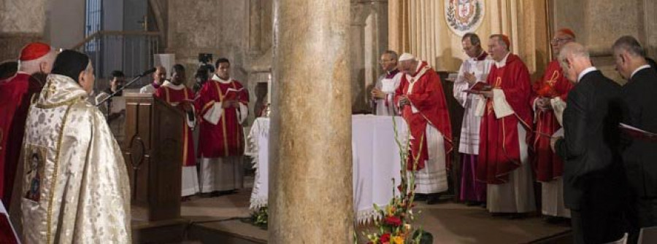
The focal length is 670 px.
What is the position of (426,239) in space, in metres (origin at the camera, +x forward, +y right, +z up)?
(4.76, 0.70, -0.84)

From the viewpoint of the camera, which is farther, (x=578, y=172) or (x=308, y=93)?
(x=578, y=172)

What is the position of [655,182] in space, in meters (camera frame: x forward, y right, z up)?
(4.21, 2.07, -0.38)

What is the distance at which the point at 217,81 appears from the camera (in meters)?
8.80

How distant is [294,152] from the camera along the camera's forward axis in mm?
3387

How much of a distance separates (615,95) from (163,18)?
33.6ft

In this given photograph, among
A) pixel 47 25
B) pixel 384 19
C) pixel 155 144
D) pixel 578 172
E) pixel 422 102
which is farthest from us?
pixel 47 25

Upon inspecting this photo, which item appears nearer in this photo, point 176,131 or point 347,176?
point 347,176

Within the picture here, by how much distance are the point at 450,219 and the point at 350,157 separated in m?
3.41

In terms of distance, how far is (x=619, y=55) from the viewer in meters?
4.45

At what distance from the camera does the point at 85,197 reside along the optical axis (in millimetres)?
3490

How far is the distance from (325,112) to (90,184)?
4.26 feet

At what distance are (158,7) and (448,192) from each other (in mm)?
7289

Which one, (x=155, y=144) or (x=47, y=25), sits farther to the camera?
(x=47, y=25)

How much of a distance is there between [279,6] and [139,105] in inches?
121

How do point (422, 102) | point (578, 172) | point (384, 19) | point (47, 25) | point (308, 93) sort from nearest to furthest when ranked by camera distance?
point (308, 93) → point (578, 172) → point (422, 102) → point (384, 19) → point (47, 25)

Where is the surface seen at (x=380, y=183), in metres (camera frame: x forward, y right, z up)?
(6.00, 0.47, -0.55)

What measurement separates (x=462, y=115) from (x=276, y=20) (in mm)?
5423

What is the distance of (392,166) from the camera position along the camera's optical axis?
616 centimetres

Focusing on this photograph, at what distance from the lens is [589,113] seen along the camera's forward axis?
4.05 meters

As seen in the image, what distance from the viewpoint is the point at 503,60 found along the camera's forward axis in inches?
280

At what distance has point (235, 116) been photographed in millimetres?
8906

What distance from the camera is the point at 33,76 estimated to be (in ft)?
15.1
